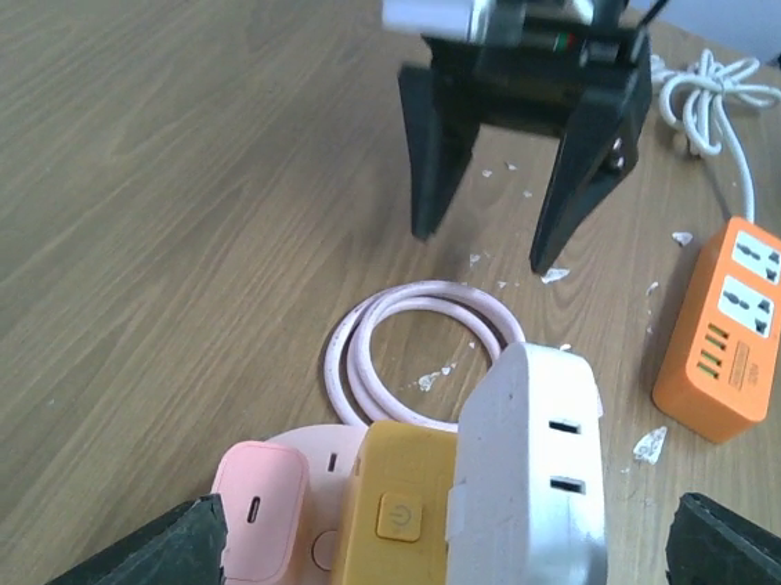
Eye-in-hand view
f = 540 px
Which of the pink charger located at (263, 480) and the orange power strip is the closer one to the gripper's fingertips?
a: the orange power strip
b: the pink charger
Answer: b
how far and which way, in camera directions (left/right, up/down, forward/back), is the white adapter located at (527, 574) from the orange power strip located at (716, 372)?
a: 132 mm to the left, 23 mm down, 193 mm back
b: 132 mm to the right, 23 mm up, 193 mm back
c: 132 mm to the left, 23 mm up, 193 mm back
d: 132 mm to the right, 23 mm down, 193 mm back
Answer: a
